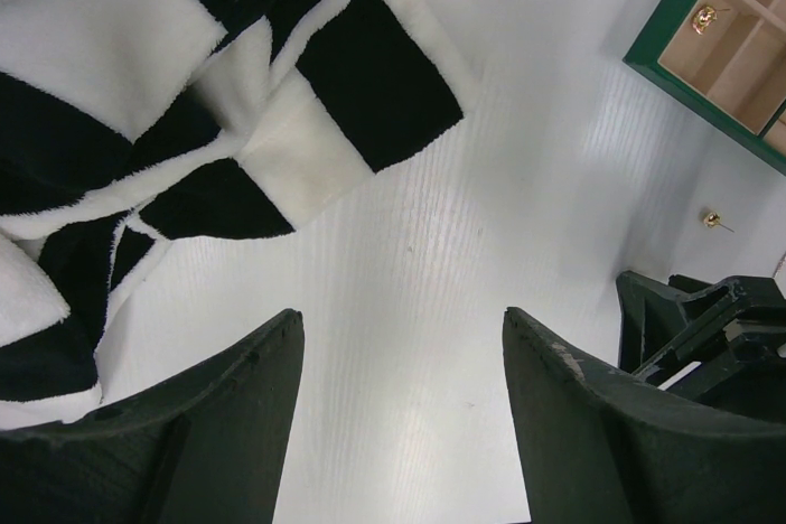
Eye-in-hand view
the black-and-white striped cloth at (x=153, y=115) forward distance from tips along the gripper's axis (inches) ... 2.4
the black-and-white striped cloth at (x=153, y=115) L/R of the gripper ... left
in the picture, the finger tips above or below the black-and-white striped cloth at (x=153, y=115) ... below
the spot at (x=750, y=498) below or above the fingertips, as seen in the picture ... below
